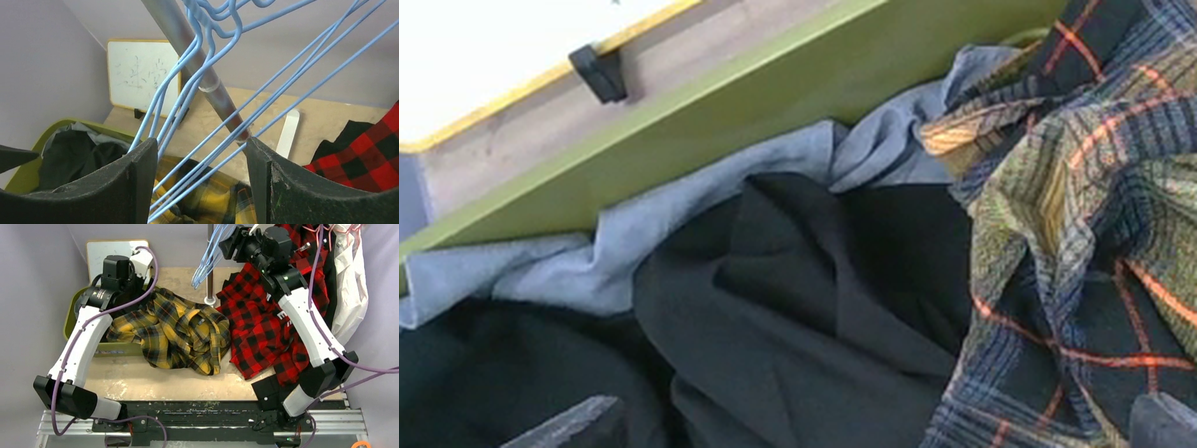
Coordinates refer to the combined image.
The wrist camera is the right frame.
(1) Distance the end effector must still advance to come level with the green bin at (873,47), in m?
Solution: 0.173 m.
